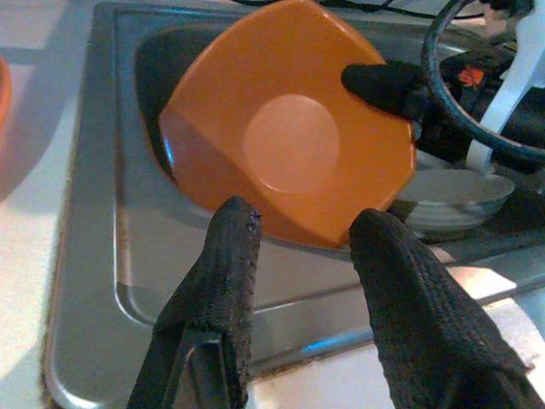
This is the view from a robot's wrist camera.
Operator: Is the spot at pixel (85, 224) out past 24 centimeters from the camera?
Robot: no
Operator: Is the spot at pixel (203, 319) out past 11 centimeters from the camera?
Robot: no
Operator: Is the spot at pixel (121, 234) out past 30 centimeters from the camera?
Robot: no
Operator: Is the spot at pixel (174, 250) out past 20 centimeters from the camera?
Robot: no
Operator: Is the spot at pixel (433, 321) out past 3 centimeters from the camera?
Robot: yes
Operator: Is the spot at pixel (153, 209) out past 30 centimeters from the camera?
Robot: no
